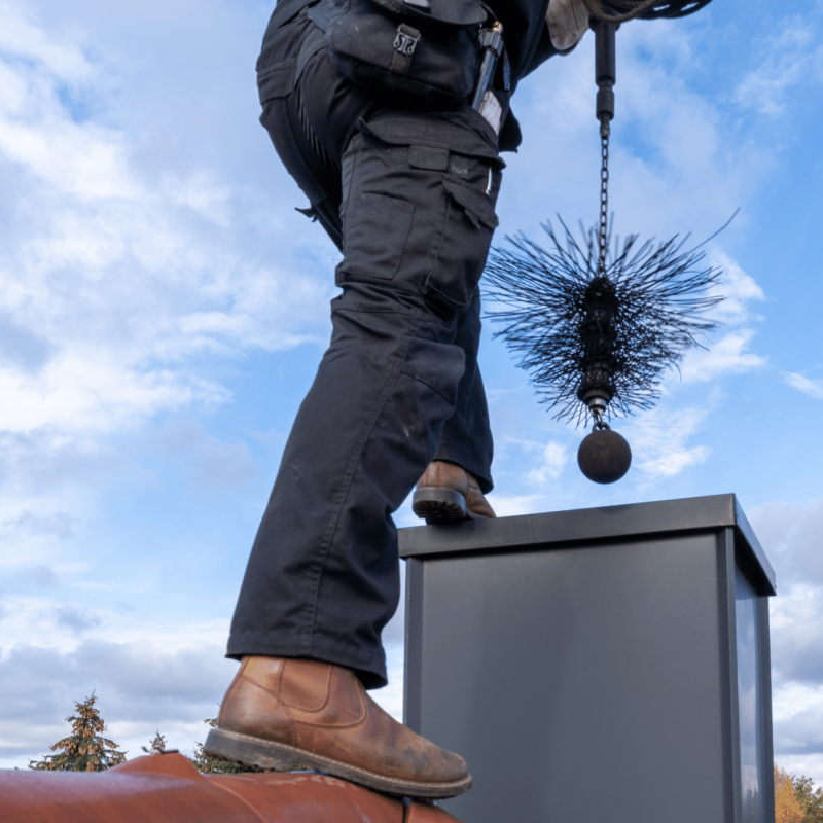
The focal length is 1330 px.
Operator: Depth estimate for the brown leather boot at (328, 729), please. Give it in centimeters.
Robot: 149.8 cm.
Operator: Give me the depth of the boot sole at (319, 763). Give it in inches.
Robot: 58.6 in.
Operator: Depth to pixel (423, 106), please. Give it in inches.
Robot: 71.3 in.
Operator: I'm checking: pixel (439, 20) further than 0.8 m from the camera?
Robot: Yes.
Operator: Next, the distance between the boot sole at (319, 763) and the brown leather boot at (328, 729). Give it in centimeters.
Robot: 3.8 cm.
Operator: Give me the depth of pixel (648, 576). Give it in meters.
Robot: 2.197 m.
